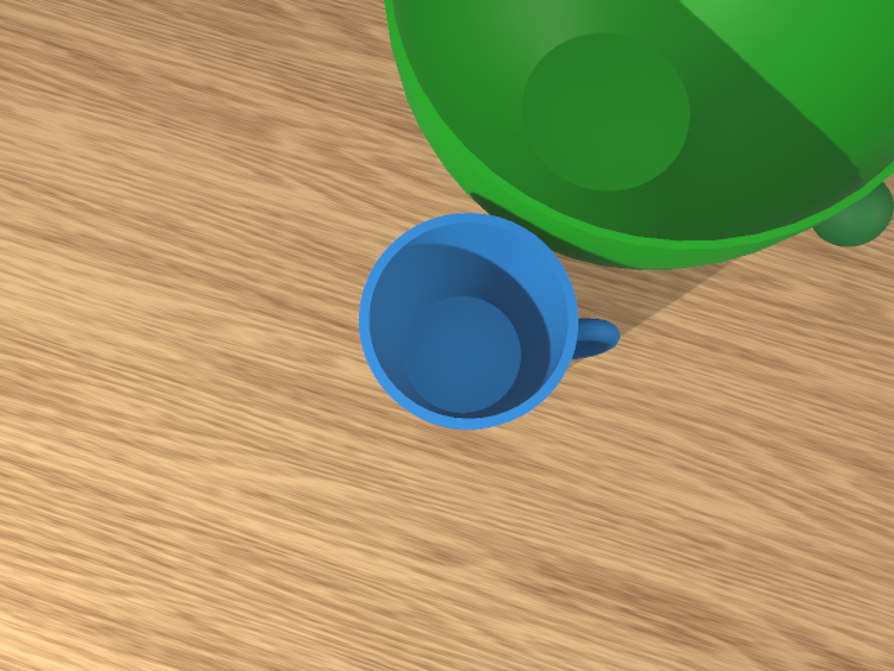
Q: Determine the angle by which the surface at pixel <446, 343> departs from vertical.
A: 90 degrees
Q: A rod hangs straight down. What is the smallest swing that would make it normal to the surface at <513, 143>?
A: 36 degrees
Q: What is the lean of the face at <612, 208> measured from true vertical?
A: 53 degrees
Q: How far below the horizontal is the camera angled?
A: 81 degrees
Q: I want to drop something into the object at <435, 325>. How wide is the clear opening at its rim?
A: 0.083 metres
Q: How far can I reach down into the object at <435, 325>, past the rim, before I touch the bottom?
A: 0.115 metres
